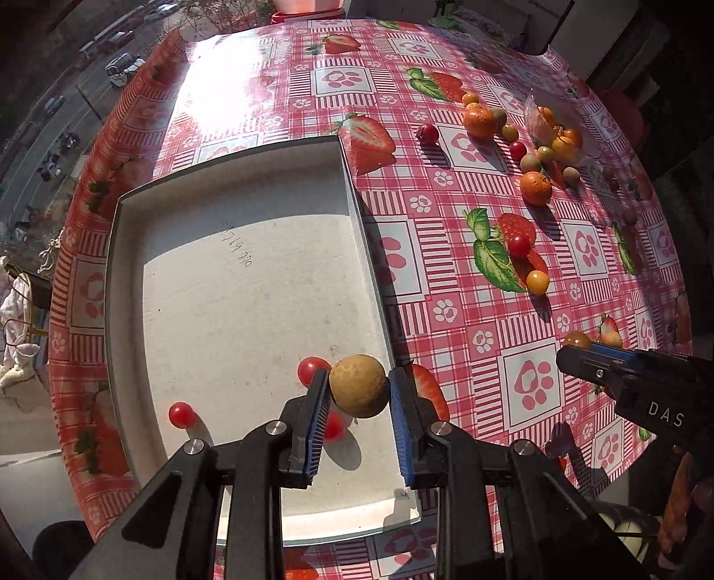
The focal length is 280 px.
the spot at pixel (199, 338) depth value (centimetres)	18
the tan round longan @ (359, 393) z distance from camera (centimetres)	10
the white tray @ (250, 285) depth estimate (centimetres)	19
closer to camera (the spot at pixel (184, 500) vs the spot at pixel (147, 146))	spot at pixel (184, 500)
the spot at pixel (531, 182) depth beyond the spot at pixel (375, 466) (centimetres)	4
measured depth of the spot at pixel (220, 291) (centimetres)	19
